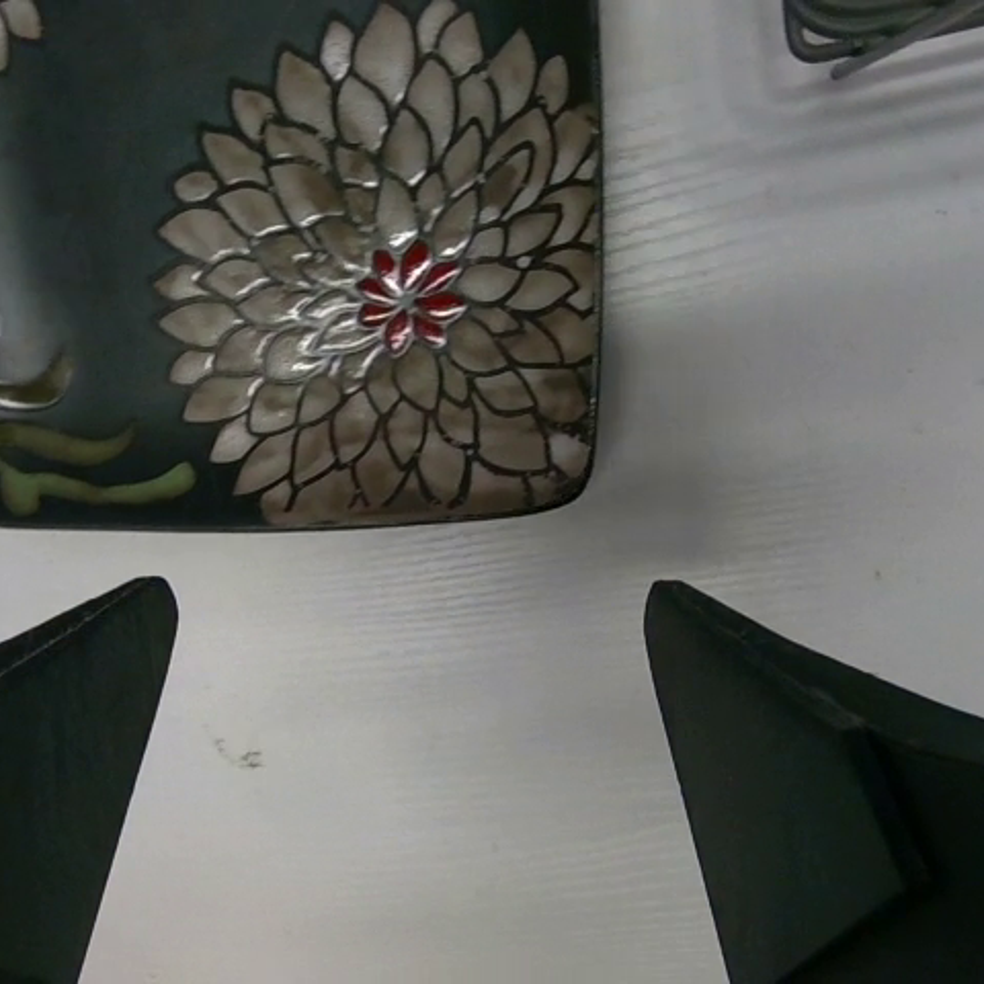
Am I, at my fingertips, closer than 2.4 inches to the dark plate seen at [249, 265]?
no
